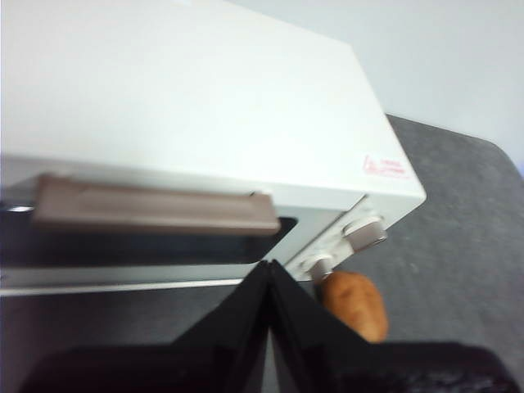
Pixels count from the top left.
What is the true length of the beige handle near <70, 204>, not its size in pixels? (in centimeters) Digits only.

13.5

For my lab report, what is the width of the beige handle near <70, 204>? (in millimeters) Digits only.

25

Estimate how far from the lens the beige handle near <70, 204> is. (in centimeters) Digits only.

19.0

